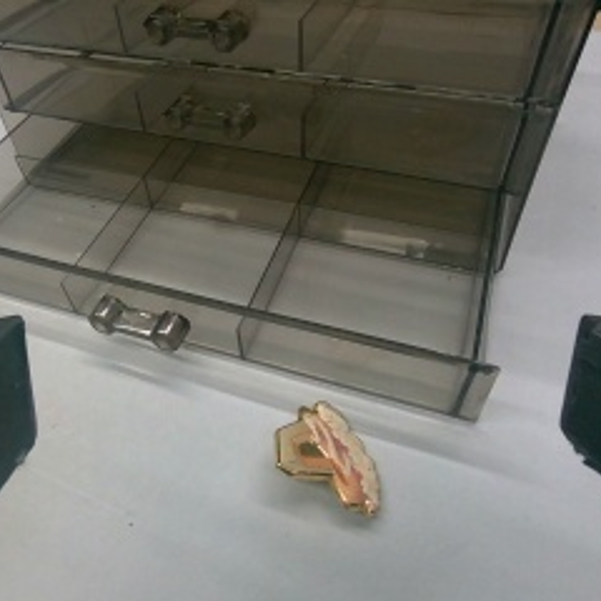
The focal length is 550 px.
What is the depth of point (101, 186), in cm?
27.2
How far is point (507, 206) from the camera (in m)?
0.19
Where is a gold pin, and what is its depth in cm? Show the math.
Location: (321, 452)
Opposite edges: (292, 423), (377, 508)
Size in the image = sqrt((377 - 292)^2 + (508 - 423)^2) = 120 px
Real size: about 3.3 cm
Distance = focal length * real size / size in the image = 550 * 3.3 / 120 = 15.1 cm
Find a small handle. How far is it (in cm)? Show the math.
Location: (161, 329)
Opposite edges: (93, 311), (183, 335)
Size in the image = sqrt((183 - 93)^2 + (335 - 311)^2) = 93 px
Real size: about 3.3 cm
Distance = focal length * real size / size in the image = 550 * 3.3 / 93 = 19.5 cm
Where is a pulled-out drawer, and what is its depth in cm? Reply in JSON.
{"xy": [316, 261], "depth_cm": 22.4}
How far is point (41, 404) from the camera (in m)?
0.19
